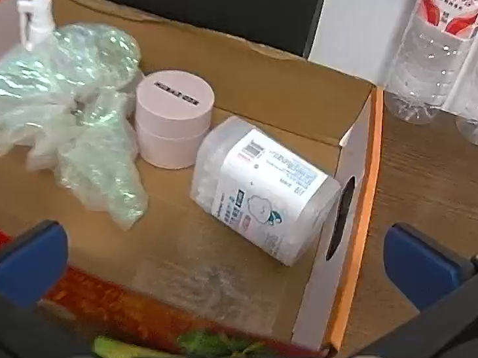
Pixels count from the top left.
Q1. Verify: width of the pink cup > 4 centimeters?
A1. yes

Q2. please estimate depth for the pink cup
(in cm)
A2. 33.7 centimeters

